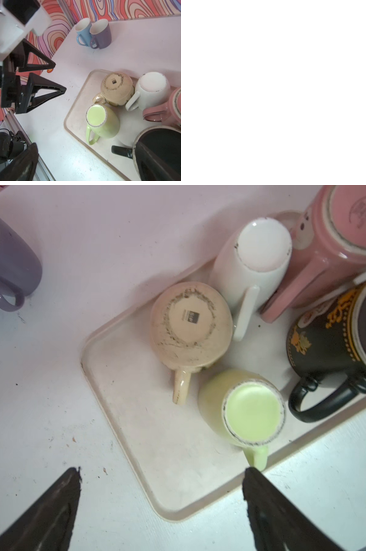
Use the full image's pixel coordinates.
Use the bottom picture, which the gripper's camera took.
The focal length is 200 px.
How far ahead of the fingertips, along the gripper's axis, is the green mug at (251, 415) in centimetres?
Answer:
8.6
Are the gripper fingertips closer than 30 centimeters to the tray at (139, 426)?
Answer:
Yes.
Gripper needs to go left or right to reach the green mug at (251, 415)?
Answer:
right
